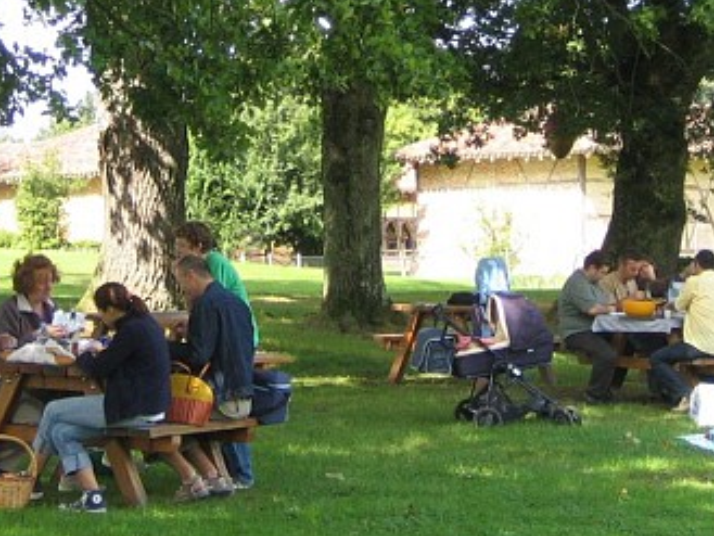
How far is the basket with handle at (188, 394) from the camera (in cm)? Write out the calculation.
Edge pixels: (187, 370), (187, 424)
Physical span ≈ 30.3 cm
Span in the image = 424 − 370 = 54 px
Focal length ≈ 1600 px
Distance from the camera = focal length × physical span ÷ span in the image = 1600 × 30.3 ÷ 54 = 897.8 cm
